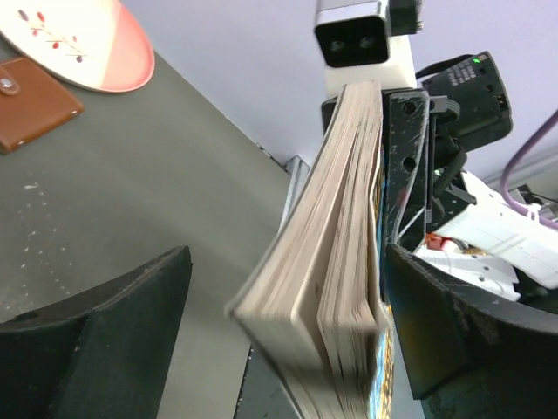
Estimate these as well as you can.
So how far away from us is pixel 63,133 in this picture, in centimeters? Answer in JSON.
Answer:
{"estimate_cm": 38.4}
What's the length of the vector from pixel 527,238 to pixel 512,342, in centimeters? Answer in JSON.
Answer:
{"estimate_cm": 35.8}
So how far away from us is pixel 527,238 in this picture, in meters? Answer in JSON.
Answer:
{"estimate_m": 0.352}
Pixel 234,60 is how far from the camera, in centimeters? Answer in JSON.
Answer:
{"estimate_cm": 59.8}
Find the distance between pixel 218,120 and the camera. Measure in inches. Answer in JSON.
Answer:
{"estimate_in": 23.8}
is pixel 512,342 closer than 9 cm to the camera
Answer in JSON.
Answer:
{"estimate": true}
